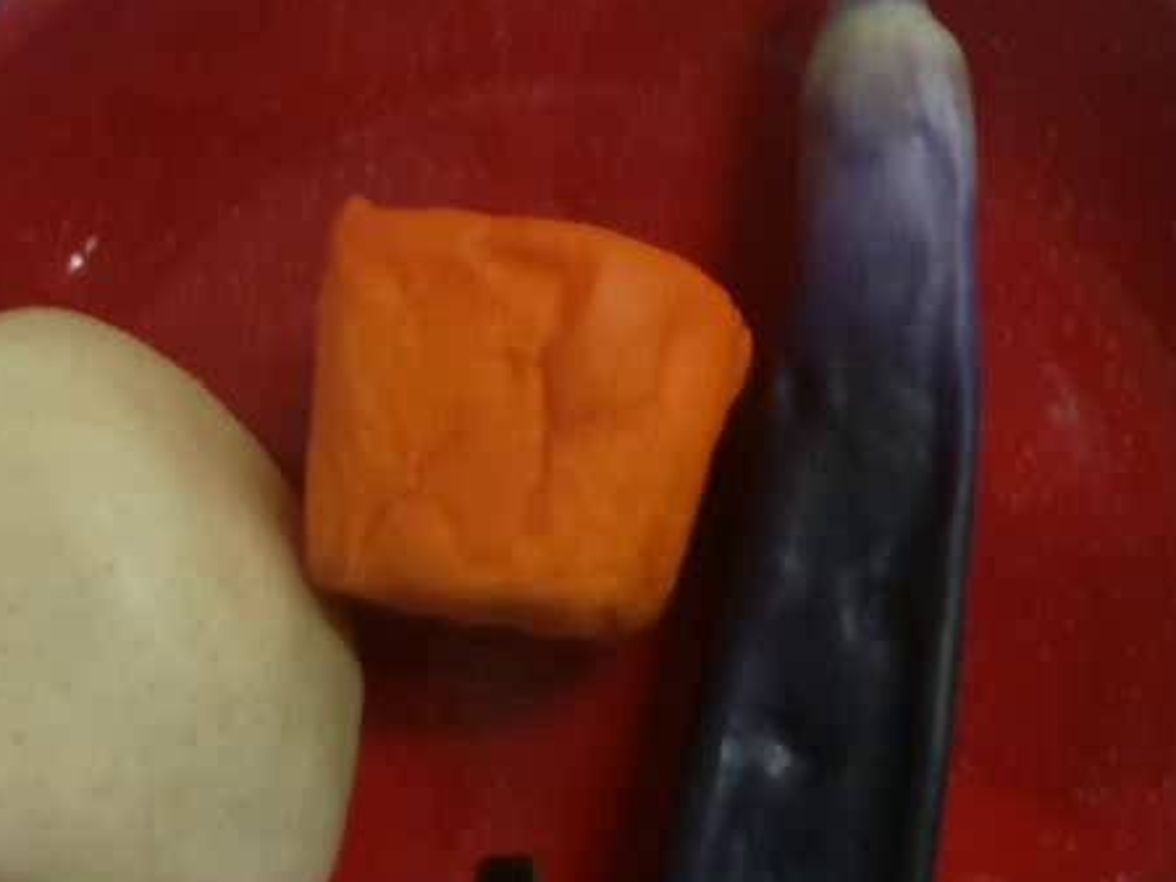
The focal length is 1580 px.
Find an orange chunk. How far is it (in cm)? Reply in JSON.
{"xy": [518, 418], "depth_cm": 19.9}
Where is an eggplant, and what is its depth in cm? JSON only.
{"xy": [828, 780], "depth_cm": 20.8}
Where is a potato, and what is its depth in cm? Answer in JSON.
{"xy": [43, 633], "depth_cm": 19.6}
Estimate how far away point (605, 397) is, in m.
0.199
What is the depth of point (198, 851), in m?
0.206
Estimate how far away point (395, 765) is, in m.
0.248
